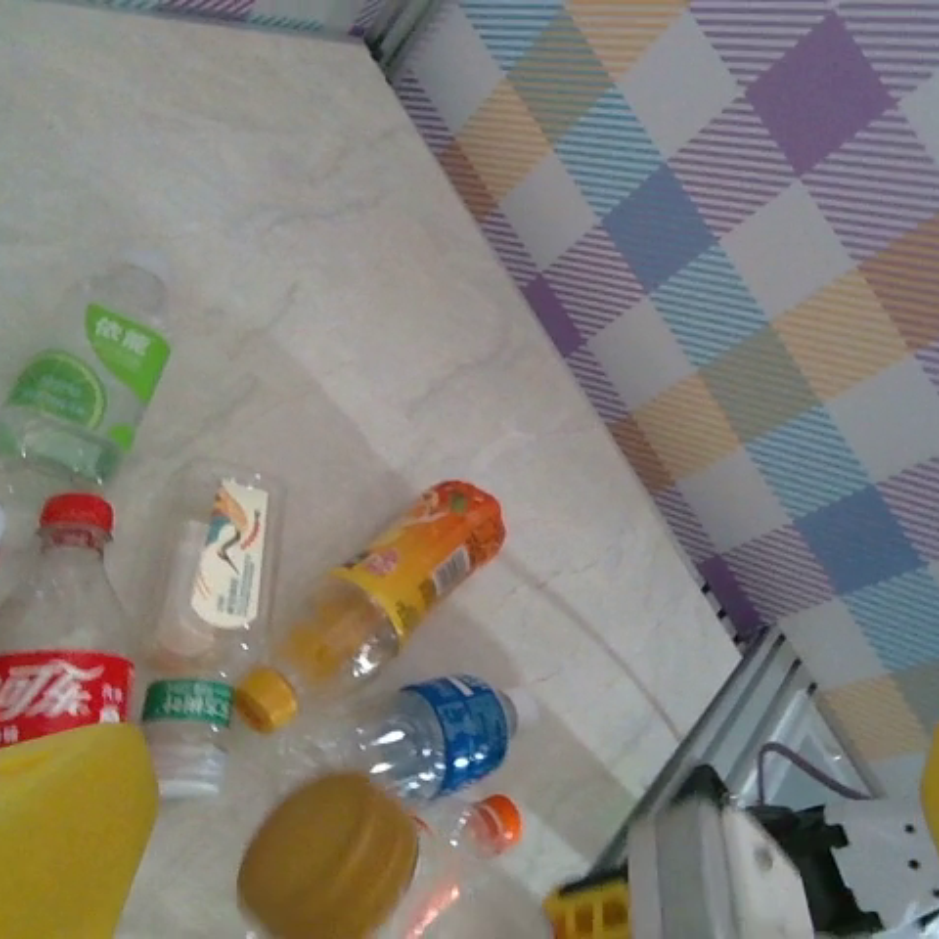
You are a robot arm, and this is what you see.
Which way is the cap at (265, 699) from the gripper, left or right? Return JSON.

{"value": "left"}

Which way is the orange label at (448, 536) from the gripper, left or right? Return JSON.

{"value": "left"}

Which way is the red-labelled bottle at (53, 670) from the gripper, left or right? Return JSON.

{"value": "left"}

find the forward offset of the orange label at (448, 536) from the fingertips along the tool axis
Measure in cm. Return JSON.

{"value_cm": 34.2}

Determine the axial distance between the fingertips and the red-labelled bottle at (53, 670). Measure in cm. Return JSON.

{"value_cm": 17.5}

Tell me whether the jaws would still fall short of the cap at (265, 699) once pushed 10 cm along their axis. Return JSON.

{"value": true}

